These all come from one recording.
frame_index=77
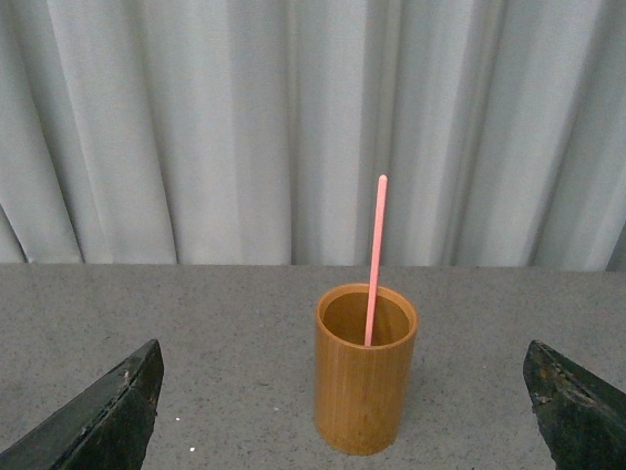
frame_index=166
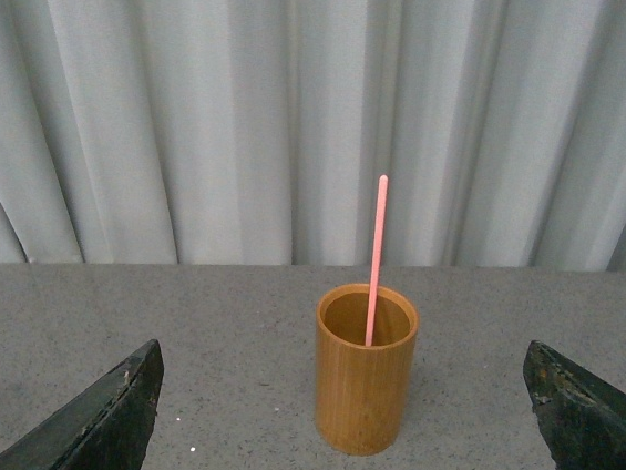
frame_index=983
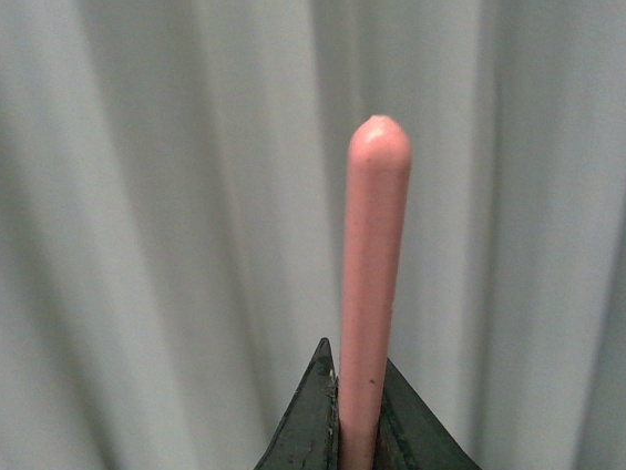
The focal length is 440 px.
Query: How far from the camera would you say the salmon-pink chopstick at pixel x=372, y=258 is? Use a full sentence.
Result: The depth at the salmon-pink chopstick at pixel x=372, y=258 is 6.6 cm.
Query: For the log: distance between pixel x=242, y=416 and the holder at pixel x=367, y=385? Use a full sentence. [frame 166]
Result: As the crow flies, pixel x=242, y=416 to the holder at pixel x=367, y=385 is 14.8 cm.
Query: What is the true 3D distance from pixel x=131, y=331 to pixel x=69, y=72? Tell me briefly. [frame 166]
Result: As the crow flies, pixel x=131, y=331 to pixel x=69, y=72 is 31.3 cm.
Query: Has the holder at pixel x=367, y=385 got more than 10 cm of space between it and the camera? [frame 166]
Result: Yes
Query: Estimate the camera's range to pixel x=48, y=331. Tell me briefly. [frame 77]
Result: The depth of pixel x=48, y=331 is 52.0 cm.
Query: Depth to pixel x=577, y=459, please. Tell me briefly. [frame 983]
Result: Measured from the camera, pixel x=577, y=459 is 51.2 cm away.
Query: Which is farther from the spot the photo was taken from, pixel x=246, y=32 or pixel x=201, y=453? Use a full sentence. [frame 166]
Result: Between pixel x=246, y=32 and pixel x=201, y=453, the more distant from the lens is pixel x=246, y=32.
